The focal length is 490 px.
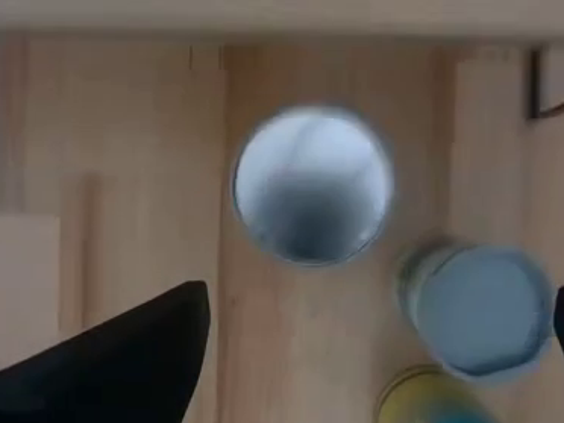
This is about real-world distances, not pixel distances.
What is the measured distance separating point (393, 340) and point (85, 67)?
24.5 cm

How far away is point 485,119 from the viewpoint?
11.51 inches

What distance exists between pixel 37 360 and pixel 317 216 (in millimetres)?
139

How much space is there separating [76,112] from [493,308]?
25.6 cm

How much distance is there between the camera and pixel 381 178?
7.98 inches

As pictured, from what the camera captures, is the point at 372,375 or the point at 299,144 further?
the point at 372,375

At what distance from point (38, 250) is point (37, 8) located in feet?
0.61

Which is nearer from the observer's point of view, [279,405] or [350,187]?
[350,187]

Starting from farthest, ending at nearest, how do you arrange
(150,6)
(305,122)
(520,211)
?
(520,211), (305,122), (150,6)

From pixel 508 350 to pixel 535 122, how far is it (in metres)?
0.15

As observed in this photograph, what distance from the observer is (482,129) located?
0.960 ft

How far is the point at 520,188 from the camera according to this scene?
0.958 ft

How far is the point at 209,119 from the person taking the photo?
0.30 metres

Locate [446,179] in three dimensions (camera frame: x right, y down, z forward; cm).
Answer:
(10.2, -2.0, 29.4)

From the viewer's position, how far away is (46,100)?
0.31 meters

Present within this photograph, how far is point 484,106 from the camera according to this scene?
29.2cm

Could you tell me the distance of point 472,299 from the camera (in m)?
0.22

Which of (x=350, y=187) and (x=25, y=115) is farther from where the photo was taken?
(x=25, y=115)

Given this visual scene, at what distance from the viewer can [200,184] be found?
0.990 feet

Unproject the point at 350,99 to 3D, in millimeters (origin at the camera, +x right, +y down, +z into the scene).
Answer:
(42, -68, 297)

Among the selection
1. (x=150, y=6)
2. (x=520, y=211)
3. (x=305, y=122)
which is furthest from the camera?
(x=520, y=211)

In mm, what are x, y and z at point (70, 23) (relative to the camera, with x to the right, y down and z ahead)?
(-62, -56, 156)

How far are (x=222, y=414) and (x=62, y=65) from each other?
227 millimetres
